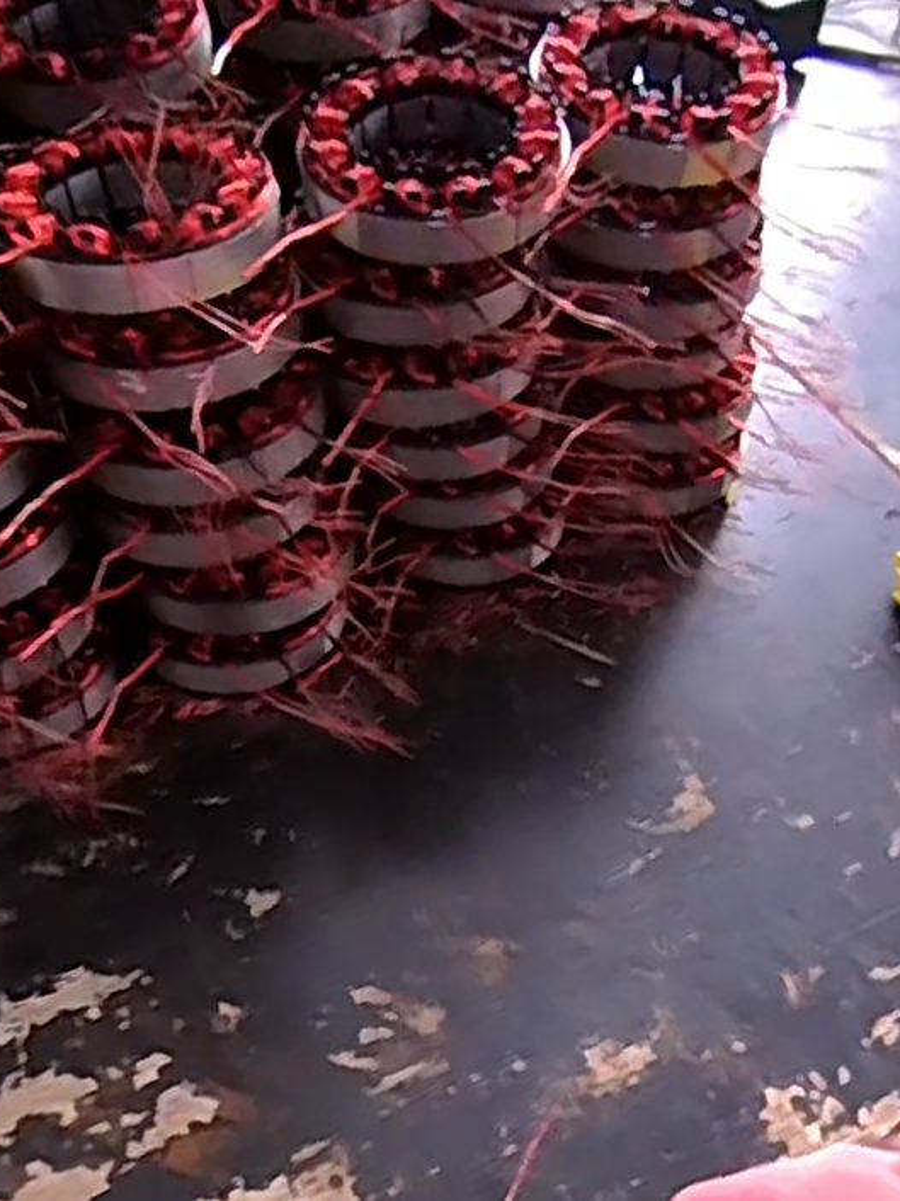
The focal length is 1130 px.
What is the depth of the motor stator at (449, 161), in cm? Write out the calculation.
Edges: (296, 153), (570, 153)
Physical span ≈ 9.1 cm
Span in pixels = 570 − 296 = 274 px
Distance from the camera = focal length × physical span / span in pixels = 1130 × 9.1 / 274 = 37.5 cm
